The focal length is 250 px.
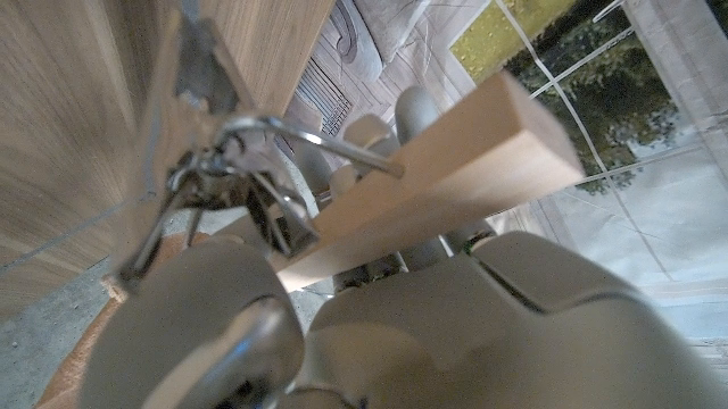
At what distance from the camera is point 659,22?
0.246 meters

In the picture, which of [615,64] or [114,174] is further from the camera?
[114,174]

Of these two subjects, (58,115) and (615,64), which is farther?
(615,64)

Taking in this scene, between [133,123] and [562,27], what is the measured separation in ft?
1.764

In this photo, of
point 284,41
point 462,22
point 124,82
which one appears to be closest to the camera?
point 124,82

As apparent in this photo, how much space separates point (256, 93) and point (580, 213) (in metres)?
0.580

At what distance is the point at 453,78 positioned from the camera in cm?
40.4

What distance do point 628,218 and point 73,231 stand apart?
0.824 meters

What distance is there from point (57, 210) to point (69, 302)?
341 mm

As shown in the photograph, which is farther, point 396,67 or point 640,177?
point 396,67

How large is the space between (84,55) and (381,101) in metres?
0.422

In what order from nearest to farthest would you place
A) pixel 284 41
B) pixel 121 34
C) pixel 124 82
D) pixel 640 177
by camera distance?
pixel 121 34
pixel 124 82
pixel 640 177
pixel 284 41

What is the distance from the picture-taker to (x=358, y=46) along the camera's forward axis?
0.478m

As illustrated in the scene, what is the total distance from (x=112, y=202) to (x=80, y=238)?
91 mm

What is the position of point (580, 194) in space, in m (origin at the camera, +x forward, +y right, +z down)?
(0.361, 0.317, -0.021)

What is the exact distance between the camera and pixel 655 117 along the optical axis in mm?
272

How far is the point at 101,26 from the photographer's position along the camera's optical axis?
215 millimetres

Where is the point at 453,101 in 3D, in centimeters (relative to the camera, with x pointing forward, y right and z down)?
(42.3, 15.8, -16.8)

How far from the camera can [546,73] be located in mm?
327

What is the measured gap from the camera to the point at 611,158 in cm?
31.6

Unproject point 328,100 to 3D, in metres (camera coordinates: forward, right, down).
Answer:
(0.603, -0.072, -0.242)

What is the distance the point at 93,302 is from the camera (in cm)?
57.0

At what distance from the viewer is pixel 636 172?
302mm
